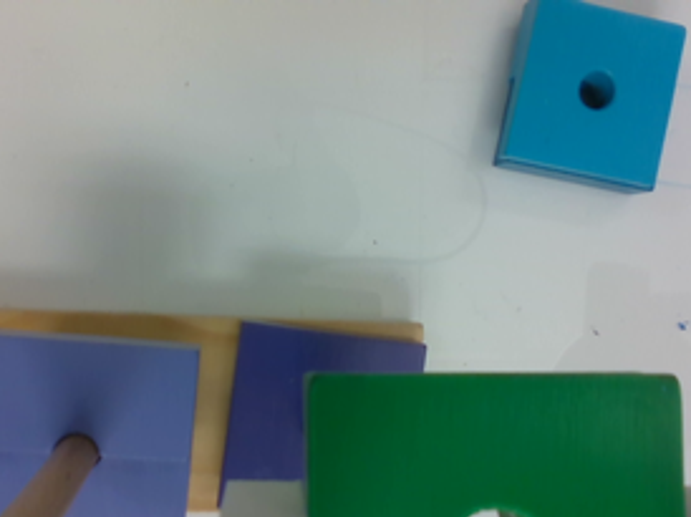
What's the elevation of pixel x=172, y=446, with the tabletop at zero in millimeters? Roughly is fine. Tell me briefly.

Pixel x=172, y=446 is 90 millimeters above the tabletop.

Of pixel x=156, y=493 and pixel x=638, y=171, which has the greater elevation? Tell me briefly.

The one that's higher is pixel x=156, y=493.

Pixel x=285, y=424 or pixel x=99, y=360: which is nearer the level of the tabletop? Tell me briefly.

The one that's lower is pixel x=285, y=424.

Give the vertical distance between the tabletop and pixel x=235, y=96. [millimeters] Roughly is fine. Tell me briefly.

Pixel x=235, y=96 is 0 millimeters above the tabletop.

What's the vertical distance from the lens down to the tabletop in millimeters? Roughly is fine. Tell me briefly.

The lens's height over the tabletop is 356 millimeters.

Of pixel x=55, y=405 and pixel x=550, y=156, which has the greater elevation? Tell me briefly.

The one that's higher is pixel x=55, y=405.

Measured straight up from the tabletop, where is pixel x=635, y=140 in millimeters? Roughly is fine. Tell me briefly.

Pixel x=635, y=140 is 24 millimeters above the tabletop.

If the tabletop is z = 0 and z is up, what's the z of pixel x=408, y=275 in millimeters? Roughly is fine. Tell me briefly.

Measured up from the tabletop, pixel x=408, y=275 is at 0 millimeters.

